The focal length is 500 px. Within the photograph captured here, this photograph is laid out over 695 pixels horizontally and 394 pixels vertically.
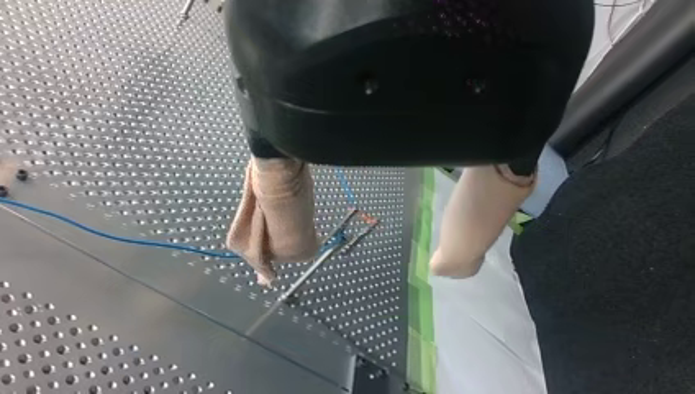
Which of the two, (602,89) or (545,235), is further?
(602,89)

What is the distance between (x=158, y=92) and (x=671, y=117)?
3.105 ft

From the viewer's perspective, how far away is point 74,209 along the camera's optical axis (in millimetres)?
514

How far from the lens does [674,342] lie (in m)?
0.776

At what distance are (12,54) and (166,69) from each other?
8.35 inches

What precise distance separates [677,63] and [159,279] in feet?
4.870

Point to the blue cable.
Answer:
(123,240)

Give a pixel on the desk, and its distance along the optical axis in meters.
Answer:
(99,123), 0.609 meters

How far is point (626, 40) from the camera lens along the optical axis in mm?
1504

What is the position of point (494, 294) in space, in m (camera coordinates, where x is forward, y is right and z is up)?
(0.964, 0.272, -0.158)

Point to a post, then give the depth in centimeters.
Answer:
[308,271], 58.3 centimeters

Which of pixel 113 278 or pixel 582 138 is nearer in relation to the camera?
pixel 113 278

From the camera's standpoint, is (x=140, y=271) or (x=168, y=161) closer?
(x=140, y=271)

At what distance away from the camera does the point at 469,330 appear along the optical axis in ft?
2.697

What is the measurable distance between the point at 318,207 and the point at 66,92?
0.366 metres

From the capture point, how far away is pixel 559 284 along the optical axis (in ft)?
3.333

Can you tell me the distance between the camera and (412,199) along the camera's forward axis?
3.240 feet

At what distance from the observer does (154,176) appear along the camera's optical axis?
1.999 feet

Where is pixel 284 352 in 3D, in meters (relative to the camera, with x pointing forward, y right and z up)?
(0.561, -0.077, -0.157)

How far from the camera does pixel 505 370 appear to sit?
81.5 centimetres
